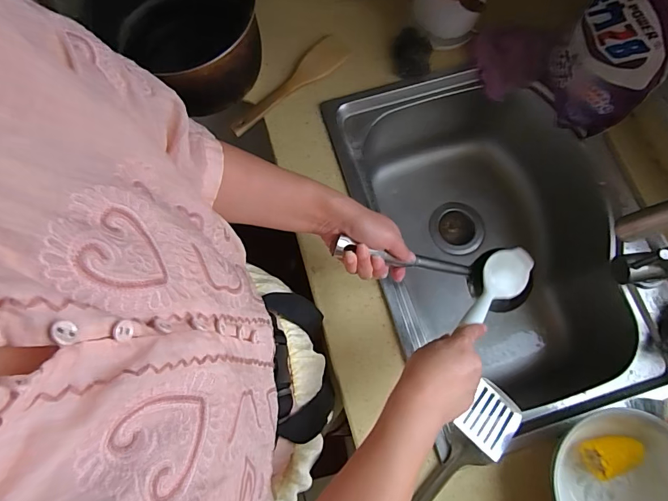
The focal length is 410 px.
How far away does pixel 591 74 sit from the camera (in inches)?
22.69

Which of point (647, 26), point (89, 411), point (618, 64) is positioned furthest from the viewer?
point (618, 64)

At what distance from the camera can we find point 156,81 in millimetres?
328

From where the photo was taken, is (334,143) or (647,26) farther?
(334,143)

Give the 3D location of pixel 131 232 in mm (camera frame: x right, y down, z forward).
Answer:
(-111, -10, 225)

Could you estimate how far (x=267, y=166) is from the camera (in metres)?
0.420

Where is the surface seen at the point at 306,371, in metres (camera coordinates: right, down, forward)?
(-0.030, 0.136, 0.456)

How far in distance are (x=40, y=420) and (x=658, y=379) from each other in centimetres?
67.4

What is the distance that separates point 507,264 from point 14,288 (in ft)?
1.806

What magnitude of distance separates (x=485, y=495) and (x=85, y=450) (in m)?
0.505

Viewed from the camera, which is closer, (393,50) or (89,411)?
(89,411)

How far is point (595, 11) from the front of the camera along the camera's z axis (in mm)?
554

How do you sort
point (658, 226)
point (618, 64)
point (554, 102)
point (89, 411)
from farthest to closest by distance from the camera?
point (554, 102), point (618, 64), point (658, 226), point (89, 411)

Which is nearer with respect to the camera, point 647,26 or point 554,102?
point 647,26

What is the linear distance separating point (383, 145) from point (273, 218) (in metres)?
0.406

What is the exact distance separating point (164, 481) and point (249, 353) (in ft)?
0.388

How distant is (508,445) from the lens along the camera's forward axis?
52.1cm

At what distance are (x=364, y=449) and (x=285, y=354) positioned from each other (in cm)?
12.0

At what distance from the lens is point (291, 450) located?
40.8cm

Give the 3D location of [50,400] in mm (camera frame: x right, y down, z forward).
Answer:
(-109, 58, 159)

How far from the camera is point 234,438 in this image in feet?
0.792

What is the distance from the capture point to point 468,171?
0.801m

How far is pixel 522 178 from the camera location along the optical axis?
2.628 feet
